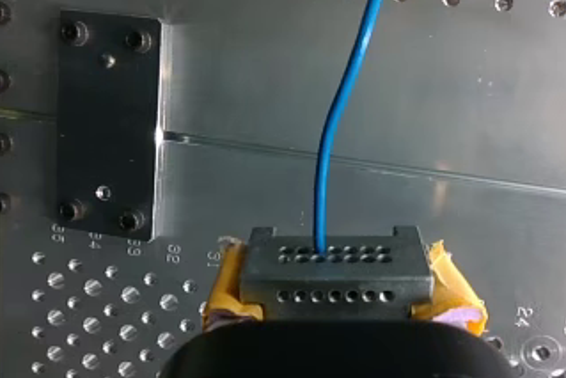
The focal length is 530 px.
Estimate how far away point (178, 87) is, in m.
0.237
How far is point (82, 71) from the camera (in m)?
0.239
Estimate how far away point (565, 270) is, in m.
0.222
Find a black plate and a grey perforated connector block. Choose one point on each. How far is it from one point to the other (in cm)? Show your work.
Black plate: at (109, 125), depth ≈ 24.2 cm
Grey perforated connector block: at (338, 268), depth ≈ 11.6 cm
Offset in the image plane ≈ 11.0 cm
Depth offset = 24.2 − 11.6 = 12.6 cm
Total distance = √(offset in the image plane² + depth offset²) = √(11.0² + 12.6²) = 16.7 cm
